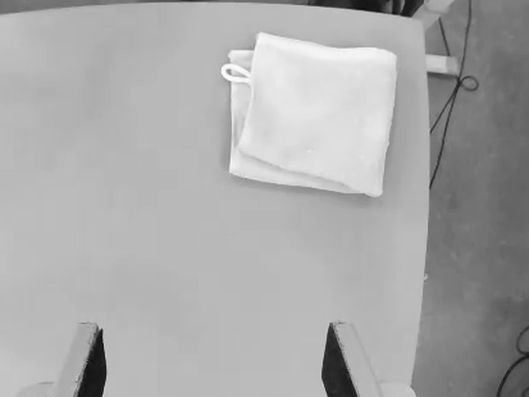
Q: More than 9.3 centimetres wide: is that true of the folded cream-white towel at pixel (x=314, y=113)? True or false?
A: true
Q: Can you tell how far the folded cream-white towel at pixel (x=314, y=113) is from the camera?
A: 50.1 centimetres
